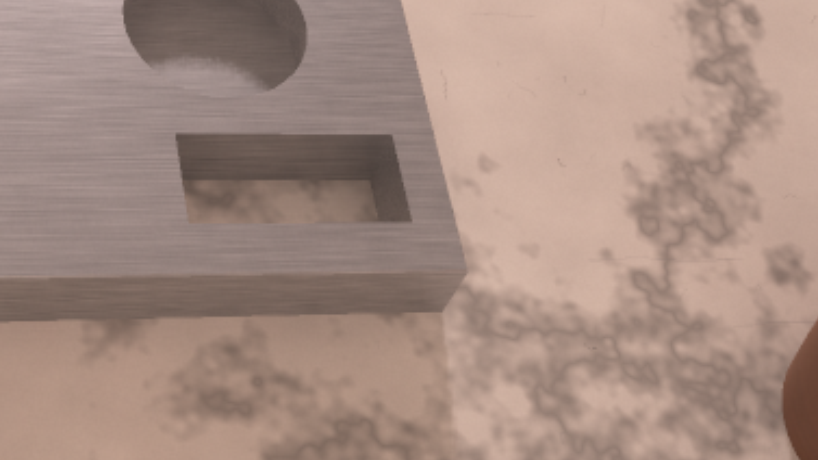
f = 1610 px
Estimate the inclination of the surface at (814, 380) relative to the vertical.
About 9 degrees
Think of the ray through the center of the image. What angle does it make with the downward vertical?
About 38 degrees
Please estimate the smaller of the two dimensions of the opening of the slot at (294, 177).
About 3 cm
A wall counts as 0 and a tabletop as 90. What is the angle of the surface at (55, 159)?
About 90 degrees
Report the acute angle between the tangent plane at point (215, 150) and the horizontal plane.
About 90 degrees
